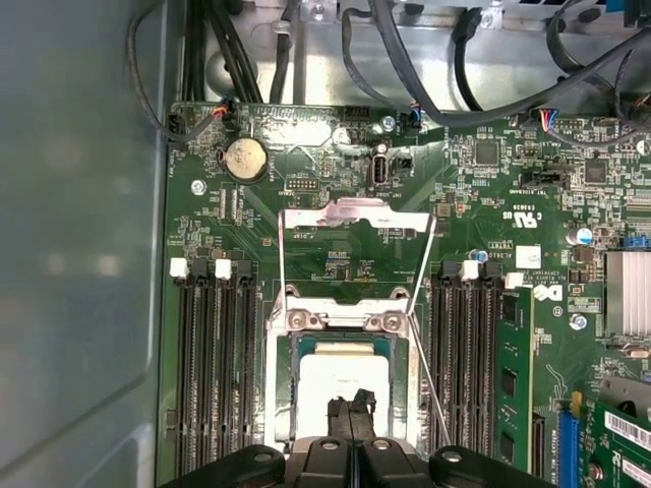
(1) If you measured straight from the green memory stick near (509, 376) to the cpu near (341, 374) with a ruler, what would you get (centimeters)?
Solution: The distance from the green memory stick near (509, 376) to the cpu near (341, 374) is 7.8 centimeters.
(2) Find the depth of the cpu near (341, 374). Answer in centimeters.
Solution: Measured from the camera, the cpu near (341, 374) is 19.4 centimeters away.
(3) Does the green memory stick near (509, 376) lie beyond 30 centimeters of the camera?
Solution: No.
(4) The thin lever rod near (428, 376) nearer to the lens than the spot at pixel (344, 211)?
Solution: No.
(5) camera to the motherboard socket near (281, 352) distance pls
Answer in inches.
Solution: The camera is separated from the motherboard socket near (281, 352) by 7.9 inches.
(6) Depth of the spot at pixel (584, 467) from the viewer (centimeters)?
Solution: Along the camera's viewing axis, the spot at pixel (584, 467) is 19.1 centimeters out.
